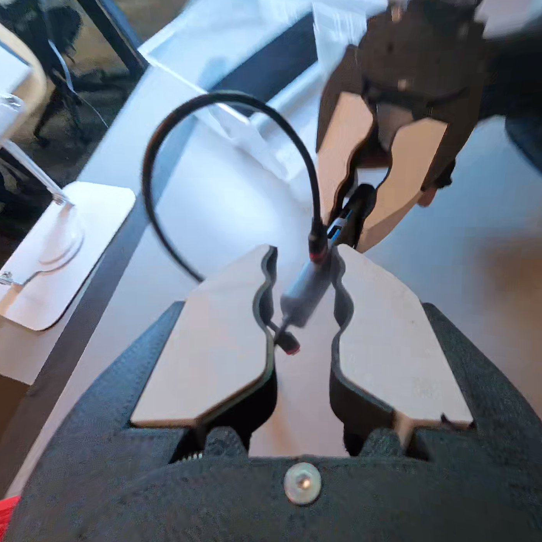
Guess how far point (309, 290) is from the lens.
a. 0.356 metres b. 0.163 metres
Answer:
b. 0.163 metres
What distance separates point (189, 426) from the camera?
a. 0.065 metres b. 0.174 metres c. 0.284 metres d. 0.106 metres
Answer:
a. 0.065 metres
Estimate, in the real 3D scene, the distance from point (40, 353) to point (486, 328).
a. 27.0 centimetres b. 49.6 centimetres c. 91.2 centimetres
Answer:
b. 49.6 centimetres
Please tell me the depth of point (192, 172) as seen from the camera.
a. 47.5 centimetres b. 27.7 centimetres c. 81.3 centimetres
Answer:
a. 47.5 centimetres
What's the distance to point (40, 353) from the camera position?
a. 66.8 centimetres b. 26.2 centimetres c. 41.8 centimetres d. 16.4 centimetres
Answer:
c. 41.8 centimetres
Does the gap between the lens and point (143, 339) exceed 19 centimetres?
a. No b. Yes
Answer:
a. No
